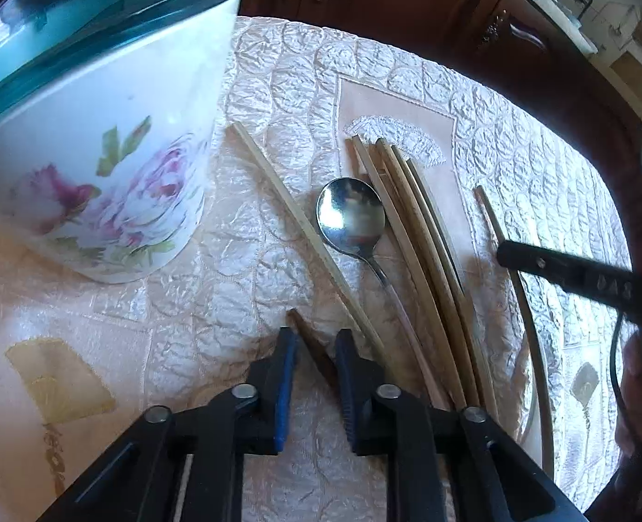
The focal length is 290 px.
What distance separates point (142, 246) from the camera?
0.305 ft

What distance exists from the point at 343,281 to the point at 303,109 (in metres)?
0.118

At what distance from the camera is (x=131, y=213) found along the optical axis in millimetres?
71

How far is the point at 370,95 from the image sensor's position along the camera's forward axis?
17.8 cm

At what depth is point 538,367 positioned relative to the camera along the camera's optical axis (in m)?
0.125

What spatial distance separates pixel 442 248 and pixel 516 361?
0.093m

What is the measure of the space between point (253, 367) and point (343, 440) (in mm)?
55

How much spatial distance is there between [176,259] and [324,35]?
0.602ft

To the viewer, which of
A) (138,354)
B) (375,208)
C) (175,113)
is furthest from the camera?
(375,208)

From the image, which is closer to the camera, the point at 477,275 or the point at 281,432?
the point at 281,432

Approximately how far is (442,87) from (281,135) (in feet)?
0.463

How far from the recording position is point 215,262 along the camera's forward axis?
0.416 feet

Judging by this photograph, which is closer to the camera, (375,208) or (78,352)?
(78,352)

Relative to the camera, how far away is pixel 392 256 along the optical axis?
153 mm

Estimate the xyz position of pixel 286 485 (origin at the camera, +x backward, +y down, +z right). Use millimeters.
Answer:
(-93, 94, -14)

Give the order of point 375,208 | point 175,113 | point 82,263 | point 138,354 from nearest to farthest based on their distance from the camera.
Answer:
1. point 175,113
2. point 82,263
3. point 138,354
4. point 375,208

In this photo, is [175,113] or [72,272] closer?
[175,113]

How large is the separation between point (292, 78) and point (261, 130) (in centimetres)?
4.6

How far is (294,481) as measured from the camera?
0.094 meters

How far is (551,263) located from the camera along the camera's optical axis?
0.120m

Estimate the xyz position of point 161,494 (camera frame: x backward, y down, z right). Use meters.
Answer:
(-0.042, 0.054, -0.037)

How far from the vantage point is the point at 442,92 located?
18.8 centimetres

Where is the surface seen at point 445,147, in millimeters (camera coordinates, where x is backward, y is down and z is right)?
(-198, -89, 98)
